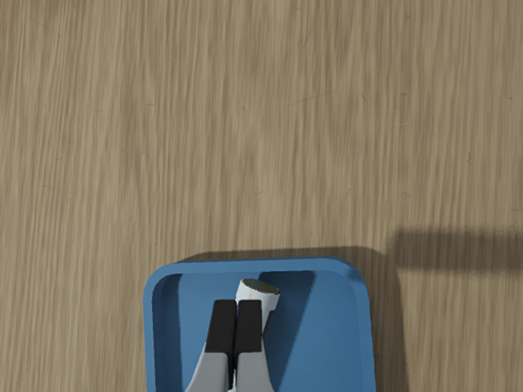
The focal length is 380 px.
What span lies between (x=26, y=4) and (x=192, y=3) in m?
0.124

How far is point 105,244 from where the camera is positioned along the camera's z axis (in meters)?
0.236

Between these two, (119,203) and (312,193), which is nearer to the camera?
(312,193)

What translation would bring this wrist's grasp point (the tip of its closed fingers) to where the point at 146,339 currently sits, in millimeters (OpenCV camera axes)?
(-54, 31, 59)

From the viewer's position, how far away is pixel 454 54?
18.8 centimetres

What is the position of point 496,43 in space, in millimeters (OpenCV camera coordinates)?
(113, -73, 184)

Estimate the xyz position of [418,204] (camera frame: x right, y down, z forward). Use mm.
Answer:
(78, 4, 190)

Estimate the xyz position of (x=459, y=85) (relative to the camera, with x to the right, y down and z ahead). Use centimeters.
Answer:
(9.7, -5.4, 18.7)

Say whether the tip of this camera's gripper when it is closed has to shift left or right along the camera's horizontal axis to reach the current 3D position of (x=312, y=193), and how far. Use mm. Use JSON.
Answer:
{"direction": "right", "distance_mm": 36}

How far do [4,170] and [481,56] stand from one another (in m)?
0.293

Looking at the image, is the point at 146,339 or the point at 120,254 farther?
the point at 120,254

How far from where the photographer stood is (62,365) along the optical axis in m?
0.241

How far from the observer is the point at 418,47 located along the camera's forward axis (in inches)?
7.60

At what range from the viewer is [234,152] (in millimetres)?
216

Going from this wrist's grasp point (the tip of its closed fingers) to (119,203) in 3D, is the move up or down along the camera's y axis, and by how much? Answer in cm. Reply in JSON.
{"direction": "up", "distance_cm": 4.3}

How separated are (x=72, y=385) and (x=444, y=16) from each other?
0.297 m

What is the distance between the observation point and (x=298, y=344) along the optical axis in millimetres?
199

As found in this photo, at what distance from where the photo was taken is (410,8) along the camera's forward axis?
7.66 inches

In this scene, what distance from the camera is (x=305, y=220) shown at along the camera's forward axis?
204 mm

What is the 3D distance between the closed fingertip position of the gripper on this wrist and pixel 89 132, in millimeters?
161

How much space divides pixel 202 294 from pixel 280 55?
0.458ft

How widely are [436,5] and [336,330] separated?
170 millimetres

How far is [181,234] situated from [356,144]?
0.110 m

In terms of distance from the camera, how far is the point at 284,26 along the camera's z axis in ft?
0.695

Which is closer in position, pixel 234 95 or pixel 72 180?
pixel 234 95
